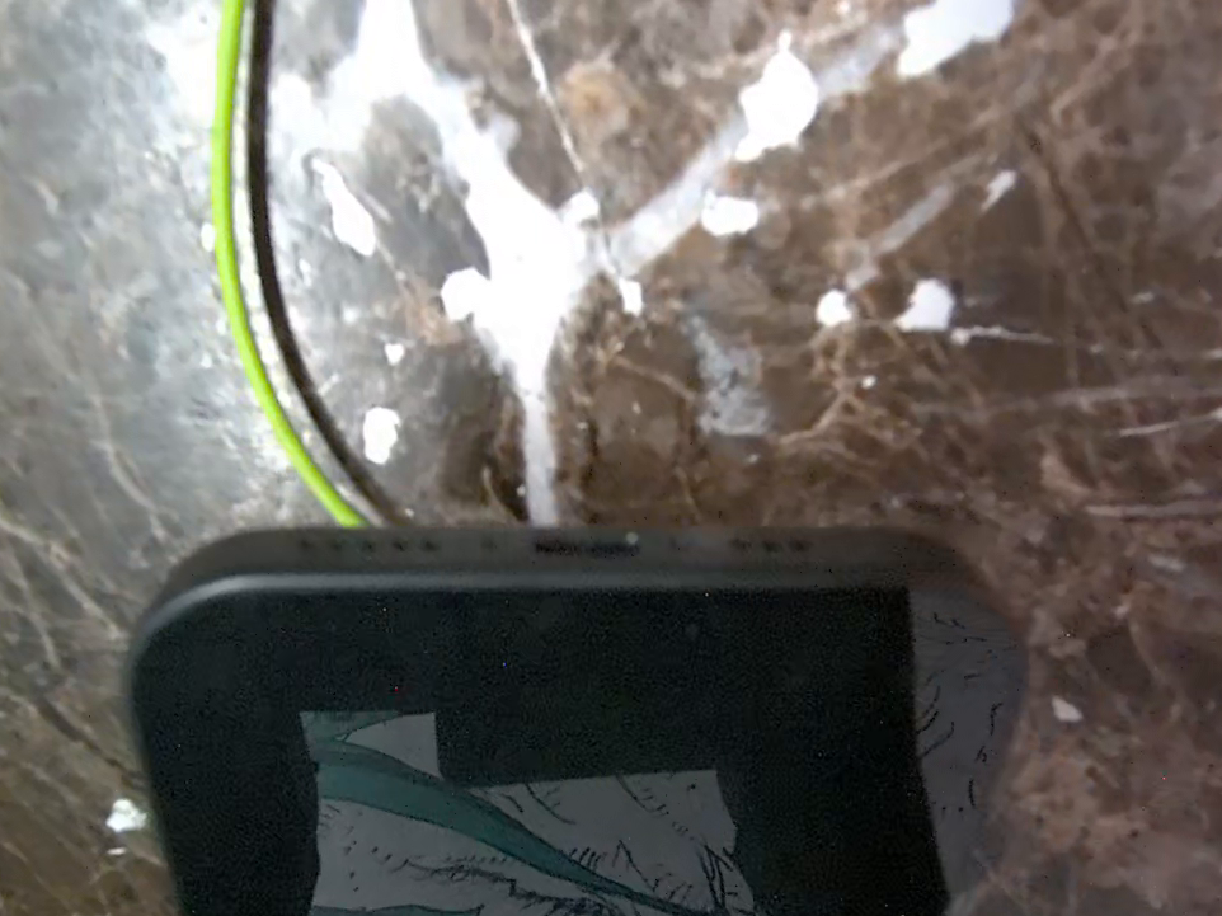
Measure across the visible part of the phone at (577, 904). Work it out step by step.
Physical size ≈ 6.7 cm
Edges: (182, 904), (946, 904)
Apparent size = 946 - 182 = 764 px
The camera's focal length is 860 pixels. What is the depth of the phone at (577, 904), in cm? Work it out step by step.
Depth = focal length * physical size / apparent size = 860 * 6.7 / 764 = 7.5 cm
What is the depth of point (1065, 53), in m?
0.088
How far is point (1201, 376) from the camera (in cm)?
9.9
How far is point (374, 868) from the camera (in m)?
0.072
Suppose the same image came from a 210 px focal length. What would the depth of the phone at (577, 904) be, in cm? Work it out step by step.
Depth = focal length * physical size / apparent size = 210 * 6.7 / 764 = 1.8 cm
